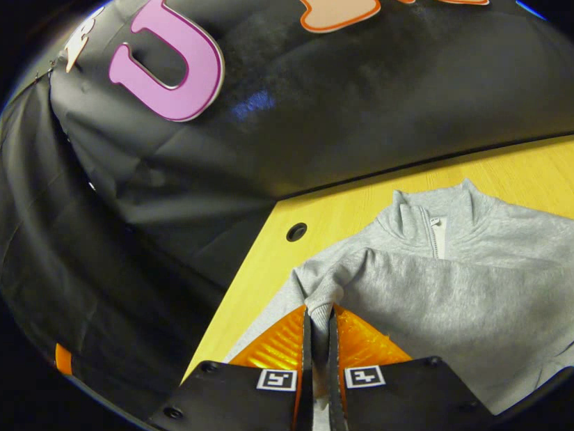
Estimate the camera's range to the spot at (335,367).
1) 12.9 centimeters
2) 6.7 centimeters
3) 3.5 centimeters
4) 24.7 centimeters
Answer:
2)
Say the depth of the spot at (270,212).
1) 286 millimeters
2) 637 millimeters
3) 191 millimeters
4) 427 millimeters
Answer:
2)
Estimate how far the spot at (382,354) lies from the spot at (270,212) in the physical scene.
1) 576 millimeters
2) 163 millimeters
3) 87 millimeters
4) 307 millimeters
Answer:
1)
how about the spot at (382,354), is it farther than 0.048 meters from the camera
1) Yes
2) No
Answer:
1)
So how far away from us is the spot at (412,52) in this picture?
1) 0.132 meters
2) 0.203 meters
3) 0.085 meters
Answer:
2)
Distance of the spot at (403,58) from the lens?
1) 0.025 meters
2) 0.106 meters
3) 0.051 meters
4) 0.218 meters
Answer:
4)
